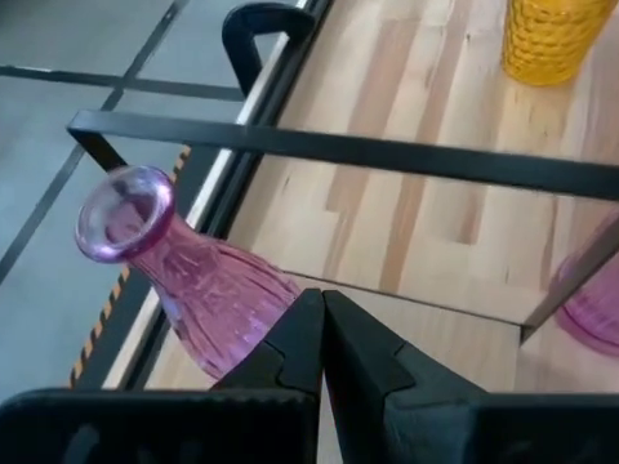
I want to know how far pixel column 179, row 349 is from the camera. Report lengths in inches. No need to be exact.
10
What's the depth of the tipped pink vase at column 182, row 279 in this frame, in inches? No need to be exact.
6
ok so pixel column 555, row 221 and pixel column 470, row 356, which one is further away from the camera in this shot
pixel column 555, row 221
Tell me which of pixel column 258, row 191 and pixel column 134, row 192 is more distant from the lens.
pixel column 258, row 191
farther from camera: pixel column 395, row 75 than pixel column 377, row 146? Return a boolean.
True
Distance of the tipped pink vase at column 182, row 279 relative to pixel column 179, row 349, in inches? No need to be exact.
5
